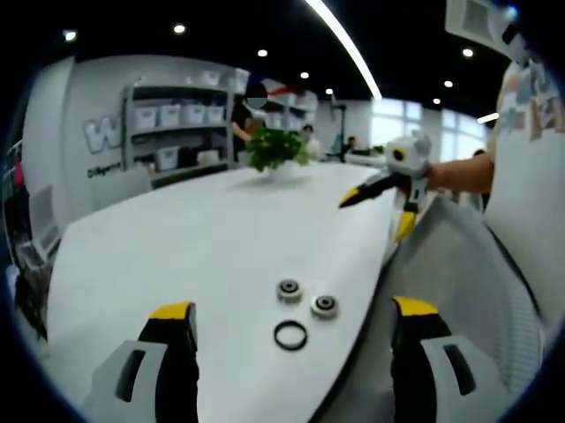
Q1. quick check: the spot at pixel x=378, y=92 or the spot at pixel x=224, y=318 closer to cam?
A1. spot at pixel x=224, y=318

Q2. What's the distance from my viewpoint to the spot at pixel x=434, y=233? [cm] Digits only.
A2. 25.5

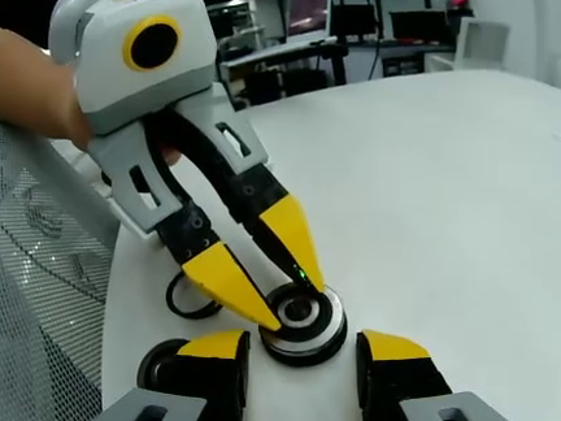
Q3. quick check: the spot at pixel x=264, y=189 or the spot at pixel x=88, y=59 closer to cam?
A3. spot at pixel x=88, y=59

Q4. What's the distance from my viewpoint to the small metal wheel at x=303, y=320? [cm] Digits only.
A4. 11.9

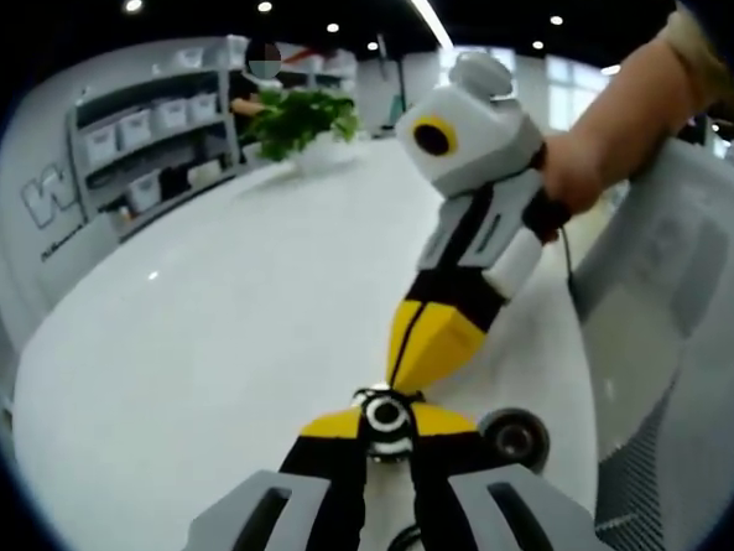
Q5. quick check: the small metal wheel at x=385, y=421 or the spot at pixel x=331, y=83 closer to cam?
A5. small metal wheel at x=385, y=421

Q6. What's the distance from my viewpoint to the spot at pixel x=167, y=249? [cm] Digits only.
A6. 44.7

